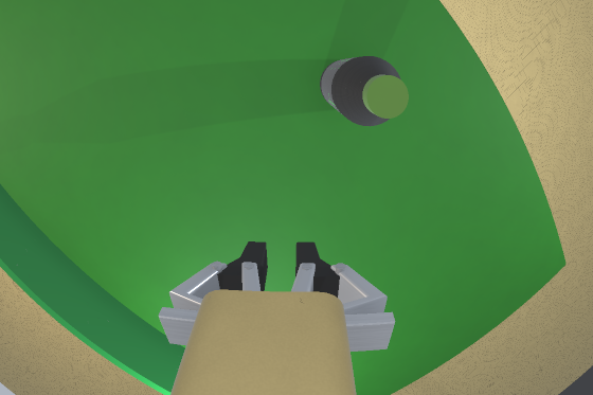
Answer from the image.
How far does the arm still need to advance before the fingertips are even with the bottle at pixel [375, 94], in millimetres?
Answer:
72 mm
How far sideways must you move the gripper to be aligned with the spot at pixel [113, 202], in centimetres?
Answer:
26 cm to the left
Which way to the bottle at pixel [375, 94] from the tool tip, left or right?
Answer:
right
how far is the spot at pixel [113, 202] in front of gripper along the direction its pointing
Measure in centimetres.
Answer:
22 cm
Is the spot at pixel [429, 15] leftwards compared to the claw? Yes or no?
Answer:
no
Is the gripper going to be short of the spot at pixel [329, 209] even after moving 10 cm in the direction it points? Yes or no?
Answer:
yes
